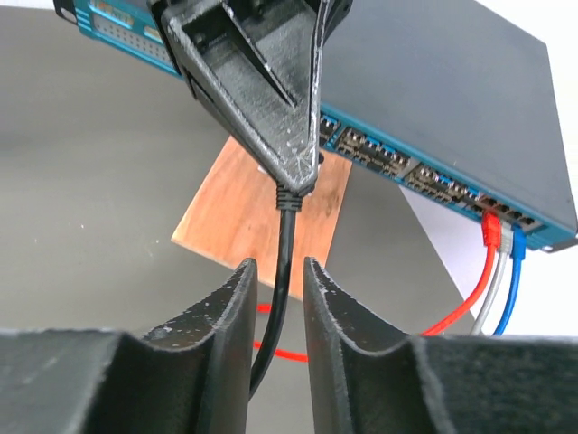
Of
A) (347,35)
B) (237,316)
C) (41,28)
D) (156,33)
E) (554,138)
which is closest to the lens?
(237,316)

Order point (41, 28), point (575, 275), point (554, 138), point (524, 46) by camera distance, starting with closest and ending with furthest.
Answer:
1. point (554, 138)
2. point (524, 46)
3. point (575, 275)
4. point (41, 28)

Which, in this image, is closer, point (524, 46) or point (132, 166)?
point (524, 46)

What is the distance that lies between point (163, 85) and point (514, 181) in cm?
53.7

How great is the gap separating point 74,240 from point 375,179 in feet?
1.693

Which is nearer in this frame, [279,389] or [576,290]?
[279,389]

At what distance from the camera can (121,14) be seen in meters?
0.243

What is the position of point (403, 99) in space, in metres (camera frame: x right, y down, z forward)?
(0.097, -0.103, 0.299)

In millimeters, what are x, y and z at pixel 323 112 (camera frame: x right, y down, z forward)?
(27, -82, 269)

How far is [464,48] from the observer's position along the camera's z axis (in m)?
0.370

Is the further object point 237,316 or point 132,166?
point 132,166

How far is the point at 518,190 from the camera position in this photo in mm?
302

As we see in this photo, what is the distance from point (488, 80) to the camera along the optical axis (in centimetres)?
36.0

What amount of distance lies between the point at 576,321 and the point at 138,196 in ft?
2.138

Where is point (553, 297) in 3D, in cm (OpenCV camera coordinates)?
(39.6, 11.5, 52.4)

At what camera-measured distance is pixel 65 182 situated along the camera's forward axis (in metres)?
0.464

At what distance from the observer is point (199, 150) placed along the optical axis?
56.4cm

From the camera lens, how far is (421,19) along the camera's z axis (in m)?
0.365

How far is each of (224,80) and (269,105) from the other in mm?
21

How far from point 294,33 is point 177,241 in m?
0.379

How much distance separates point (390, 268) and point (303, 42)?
20.21 inches

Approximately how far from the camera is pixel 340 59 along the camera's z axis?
0.955 feet

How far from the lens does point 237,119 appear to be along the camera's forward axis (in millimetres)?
142
